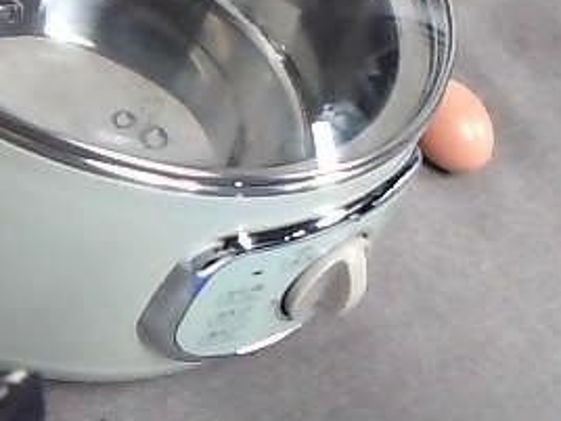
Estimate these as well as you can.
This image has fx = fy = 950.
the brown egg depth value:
530 millimeters.
